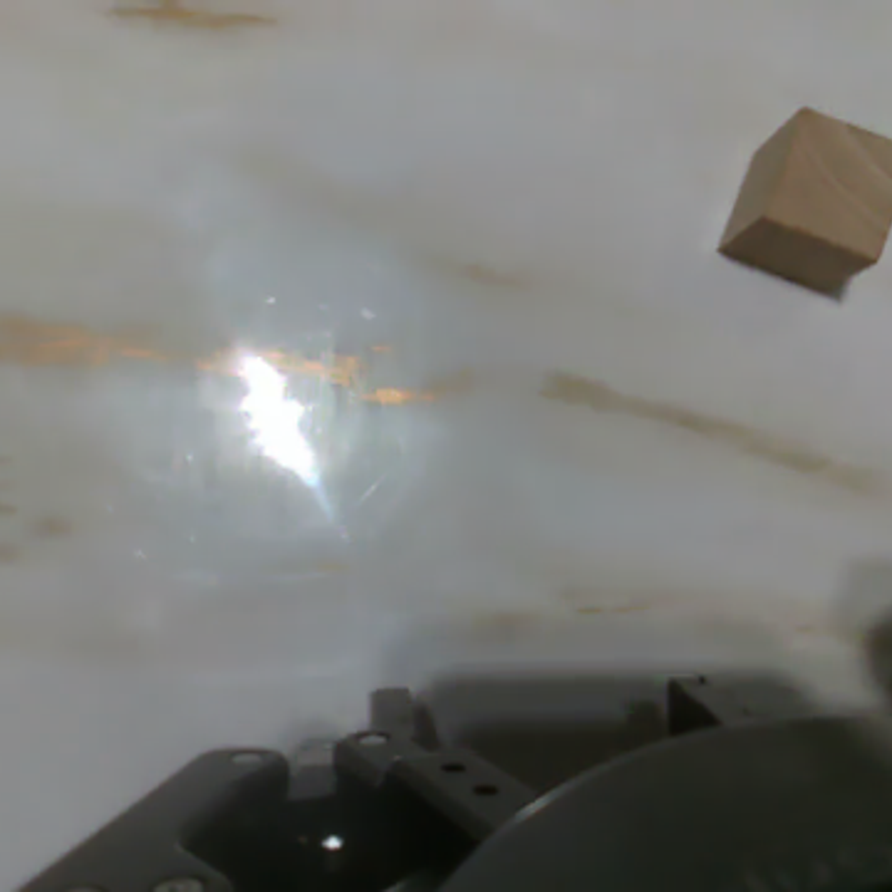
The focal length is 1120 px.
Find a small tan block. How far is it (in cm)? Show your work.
Location: (828, 172)
Opposite edges: (789, 277), (847, 125)
Span in the image = √((847 − 789)² + (277 − 125)²) = 163 px
True span ≈ 3.8 cm
Depth = focal length × true span ÷ span in the image = 1120 × 3.8 ÷ 163 = 26.1 cm
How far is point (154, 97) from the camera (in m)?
0.294
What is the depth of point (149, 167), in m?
0.292
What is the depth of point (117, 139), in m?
0.293
